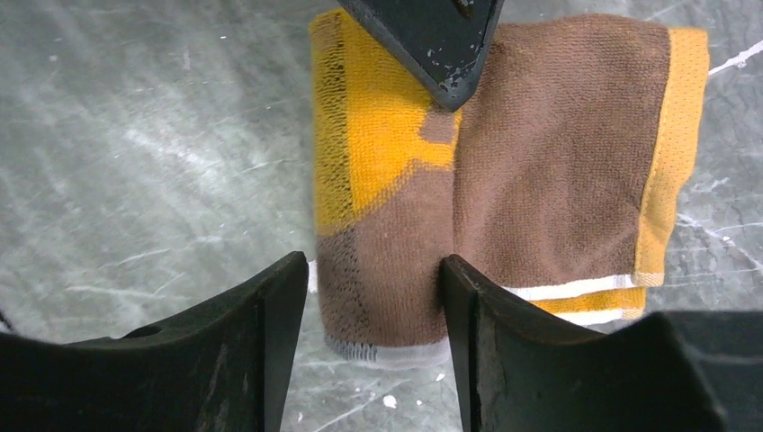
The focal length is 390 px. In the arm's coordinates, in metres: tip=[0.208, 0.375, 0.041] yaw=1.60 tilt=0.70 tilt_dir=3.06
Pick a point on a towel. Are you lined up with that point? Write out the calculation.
Towel: at (528, 182)
Spot straight below the gripper: (373, 263)
Gap right in the image ≈ 0.067 m
Gap up in the image ≈ 0.029 m
Image right, in the arm's axes = (cos(yaw), sin(yaw)) = (cos(1.60), sin(1.60)) = (-0.029, 1.000)
Image up, in the arm's axes = (-sin(yaw), cos(yaw)) = (-1.000, -0.029)
Move = gap right · image right + gap up · image up = 0.067 · (-0.029, 1.000) + 0.029 · (-1.000, -0.029) = (-0.031, 0.066) m
New position = tip + move = (0.208, 0.375) + (-0.031, 0.066) = (0.177, 0.441) m
Distance to move = √((-0.031)² + 0.066²) = 0.073 m
Lined up (within 0.02 m)? 0.073 ≥ 0.02, so no
